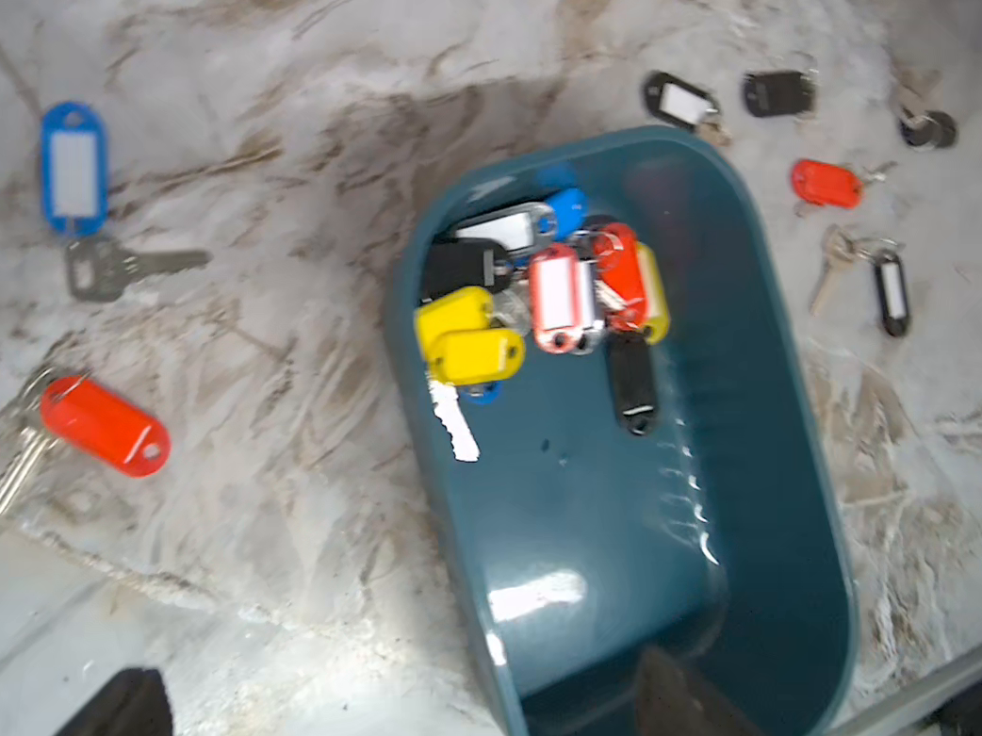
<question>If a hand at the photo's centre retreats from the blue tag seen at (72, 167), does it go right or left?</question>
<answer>Right</answer>
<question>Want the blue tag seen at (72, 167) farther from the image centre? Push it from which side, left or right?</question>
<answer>Right</answer>
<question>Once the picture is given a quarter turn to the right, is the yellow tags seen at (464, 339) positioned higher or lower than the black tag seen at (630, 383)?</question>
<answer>Higher</answer>
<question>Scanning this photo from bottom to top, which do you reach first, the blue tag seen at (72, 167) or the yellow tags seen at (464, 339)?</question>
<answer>The yellow tags</answer>
